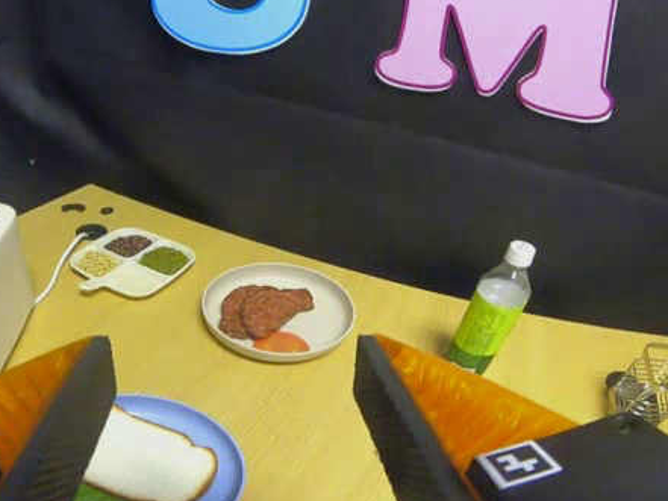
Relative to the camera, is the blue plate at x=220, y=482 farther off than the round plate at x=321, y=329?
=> Nope.
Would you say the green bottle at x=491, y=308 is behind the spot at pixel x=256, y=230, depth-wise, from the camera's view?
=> Nope.
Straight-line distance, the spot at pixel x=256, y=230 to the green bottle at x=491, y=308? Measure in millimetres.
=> 489
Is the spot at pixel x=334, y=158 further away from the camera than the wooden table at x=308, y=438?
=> Yep.
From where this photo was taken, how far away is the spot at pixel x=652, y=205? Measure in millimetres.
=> 675
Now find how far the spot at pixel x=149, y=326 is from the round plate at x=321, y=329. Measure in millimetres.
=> 221
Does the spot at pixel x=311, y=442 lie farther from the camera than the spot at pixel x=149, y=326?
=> Nope.
